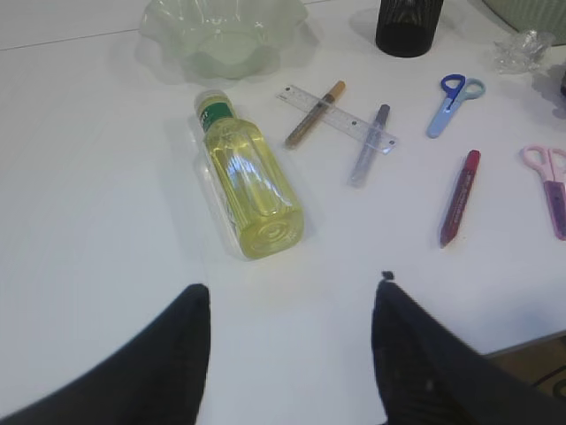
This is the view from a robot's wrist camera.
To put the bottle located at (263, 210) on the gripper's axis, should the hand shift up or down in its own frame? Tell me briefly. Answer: Go down.
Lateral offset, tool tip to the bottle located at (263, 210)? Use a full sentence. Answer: Compared with the fingertips, the bottle located at (263, 210) sits off to the side by 21 millimeters to the left.
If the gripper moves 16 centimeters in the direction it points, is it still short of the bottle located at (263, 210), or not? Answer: yes
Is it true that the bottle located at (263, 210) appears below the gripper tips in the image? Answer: No.
